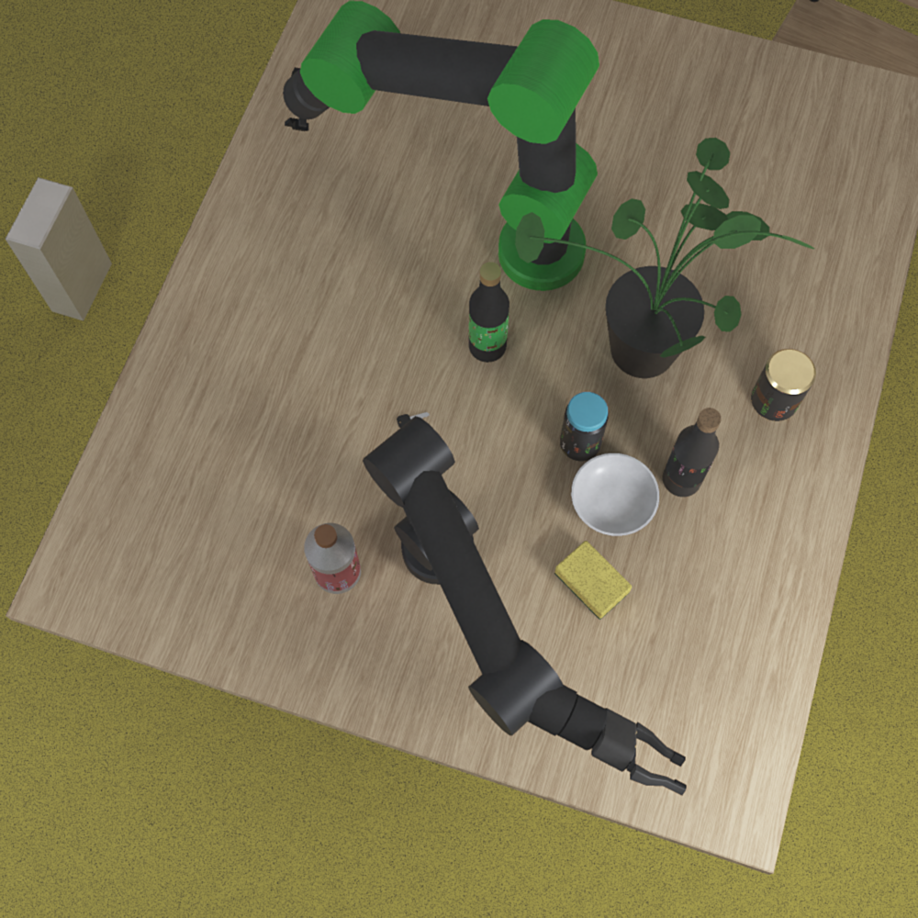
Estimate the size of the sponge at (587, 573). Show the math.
True span: about 9.6 cm
Edges: (569, 555), (616, 603)
Span in pixels = sqrt((616 - 569)^2 + (603 - 555)^2) = 67 px
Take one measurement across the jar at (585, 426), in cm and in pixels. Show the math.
True span: about 6.1 cm
Edges: (563, 421), (604, 431)
Span in pixels = sqrt((604 - 563)^2 + (431 - 421)^2) = 42 px
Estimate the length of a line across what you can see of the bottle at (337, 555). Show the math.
True span: about 6.5 cm
Edges: (310, 565), (355, 550)
Span in pixels = sqrt((355 - 310)^2 + (565 - 550)^2) = 47 px
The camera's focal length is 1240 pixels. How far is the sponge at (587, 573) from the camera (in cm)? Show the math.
Depth = focal length * true span / span in pixels = 1240 * 9.6 / 67 = 177.7 cm
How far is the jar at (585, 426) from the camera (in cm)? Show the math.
Depth = focal length * true span / span in pixels = 1240 * 6.1 / 42 = 180.1 cm
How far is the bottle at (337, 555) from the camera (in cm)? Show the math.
Depth = focal length * true span / span in pixels = 1240 * 6.5 / 47 = 171.5 cm
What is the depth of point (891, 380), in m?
2.833
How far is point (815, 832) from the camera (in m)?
2.468
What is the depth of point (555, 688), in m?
1.531
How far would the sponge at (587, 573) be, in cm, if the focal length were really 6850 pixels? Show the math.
Depth = focal length * true span / span in pixels = 6850 * 9.6 / 67 = 981.5 cm
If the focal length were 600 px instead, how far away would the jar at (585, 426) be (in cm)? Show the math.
Depth = focal length * true span / span in pixels = 600 * 6.1 / 42 = 87.1 cm
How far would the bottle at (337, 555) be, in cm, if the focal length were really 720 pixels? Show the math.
Depth = focal length * true span / span in pixels = 720 * 6.5 / 47 = 99.6 cm
